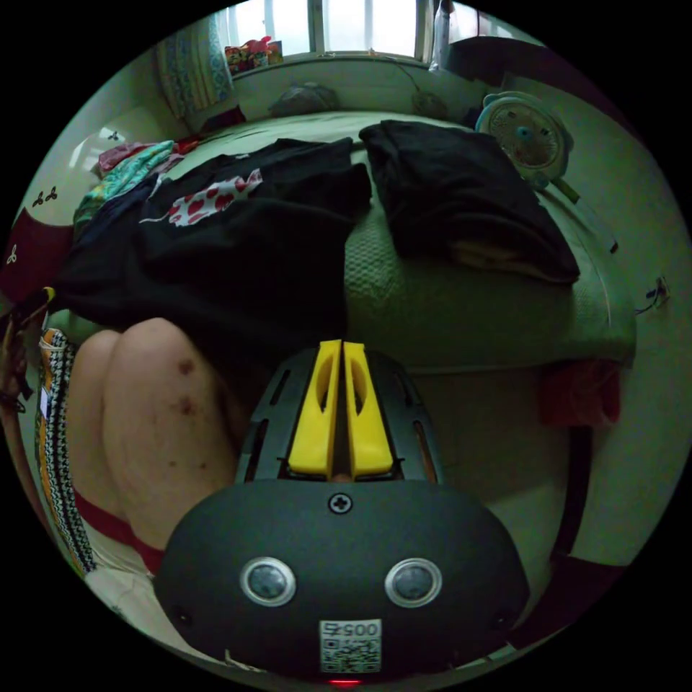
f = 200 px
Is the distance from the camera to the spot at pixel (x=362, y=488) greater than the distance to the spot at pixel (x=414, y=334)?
No.
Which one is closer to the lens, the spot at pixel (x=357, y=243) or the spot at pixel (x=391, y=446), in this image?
The spot at pixel (x=391, y=446), it seems.
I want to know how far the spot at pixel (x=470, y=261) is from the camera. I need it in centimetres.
It's about 17.0 cm away.
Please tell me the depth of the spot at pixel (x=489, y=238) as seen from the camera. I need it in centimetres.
Depth: 14.6 cm.
